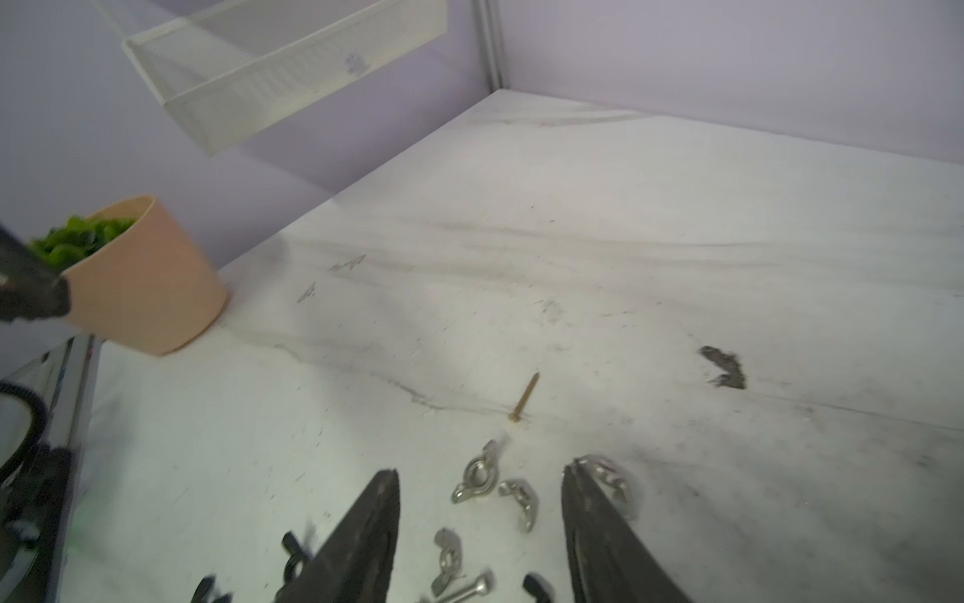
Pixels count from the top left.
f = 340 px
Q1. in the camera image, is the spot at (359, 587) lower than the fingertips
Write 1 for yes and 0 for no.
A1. 1.

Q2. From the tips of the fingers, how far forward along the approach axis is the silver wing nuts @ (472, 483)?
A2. About 3.1 inches.

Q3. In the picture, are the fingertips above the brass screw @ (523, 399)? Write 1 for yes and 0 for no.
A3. 0.

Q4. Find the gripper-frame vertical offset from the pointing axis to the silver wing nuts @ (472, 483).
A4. Down 4.4 inches.

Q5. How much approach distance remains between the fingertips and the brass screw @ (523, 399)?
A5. Approximately 4.8 inches.

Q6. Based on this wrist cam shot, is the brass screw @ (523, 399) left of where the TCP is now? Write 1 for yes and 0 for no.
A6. 0

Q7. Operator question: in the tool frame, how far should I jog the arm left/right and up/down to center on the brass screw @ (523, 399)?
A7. Right 1.4 inches, then down 3.4 inches.

